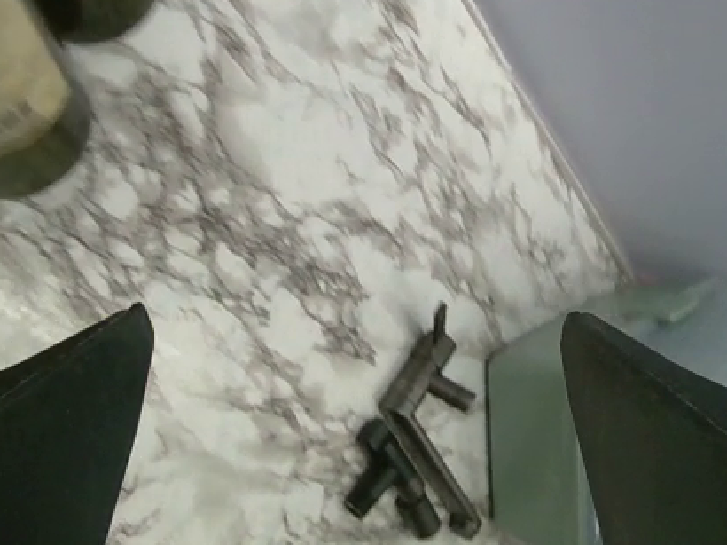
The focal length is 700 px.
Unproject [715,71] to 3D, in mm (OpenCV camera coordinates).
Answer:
(323, -183, 614)

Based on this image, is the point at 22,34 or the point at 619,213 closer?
the point at 22,34

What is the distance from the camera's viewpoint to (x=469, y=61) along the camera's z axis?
2.104 ft

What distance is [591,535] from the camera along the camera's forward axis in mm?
630

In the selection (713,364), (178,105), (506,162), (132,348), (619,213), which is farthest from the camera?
(619,213)

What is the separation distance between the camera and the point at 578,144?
0.79 metres

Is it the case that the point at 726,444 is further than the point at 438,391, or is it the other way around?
the point at 438,391

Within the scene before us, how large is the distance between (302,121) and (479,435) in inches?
14.76

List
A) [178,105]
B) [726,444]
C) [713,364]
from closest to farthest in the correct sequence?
[726,444] < [178,105] < [713,364]

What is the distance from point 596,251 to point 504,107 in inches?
11.24

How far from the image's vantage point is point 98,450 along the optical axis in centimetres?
12.4

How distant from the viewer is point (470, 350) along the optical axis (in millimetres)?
676

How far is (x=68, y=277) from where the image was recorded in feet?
1.23

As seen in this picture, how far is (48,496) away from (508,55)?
670 millimetres

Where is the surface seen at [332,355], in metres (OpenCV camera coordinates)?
(-0.023, 0.063, 0.532)

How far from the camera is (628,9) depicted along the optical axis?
59.0 cm

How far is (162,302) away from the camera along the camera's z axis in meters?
0.42

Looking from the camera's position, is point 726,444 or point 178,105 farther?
point 178,105

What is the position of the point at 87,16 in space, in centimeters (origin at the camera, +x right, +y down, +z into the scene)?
(-12.6, -11.7, 31.4)

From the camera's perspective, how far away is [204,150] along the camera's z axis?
432 mm

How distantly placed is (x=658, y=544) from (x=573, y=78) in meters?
0.67

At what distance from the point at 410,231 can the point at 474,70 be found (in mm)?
180

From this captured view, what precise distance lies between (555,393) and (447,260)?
0.509 ft
